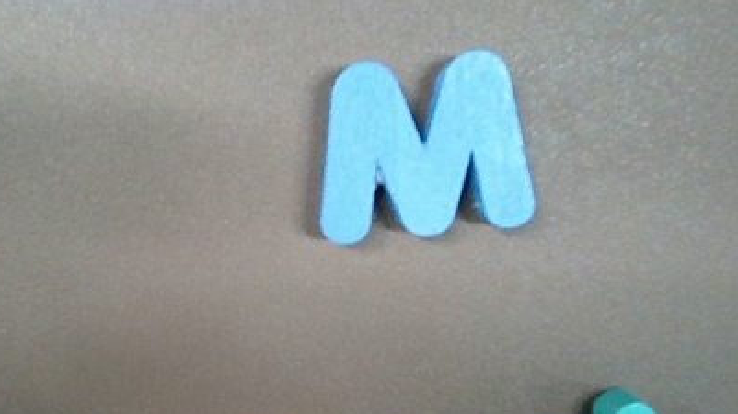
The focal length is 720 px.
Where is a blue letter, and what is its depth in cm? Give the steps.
Pixel: (472, 142)
Endpoints: (328, 155), (521, 136)
Span in the image = √((521 - 328)² + (155 - 136)²) = 194 px
Real span ≈ 3.4 cm
Depth = focal length × real span / span in the image = 720 × 3.4 / 194 = 12.6 cm
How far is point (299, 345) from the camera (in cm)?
14.1
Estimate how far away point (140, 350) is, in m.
0.141
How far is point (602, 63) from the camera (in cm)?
12.9
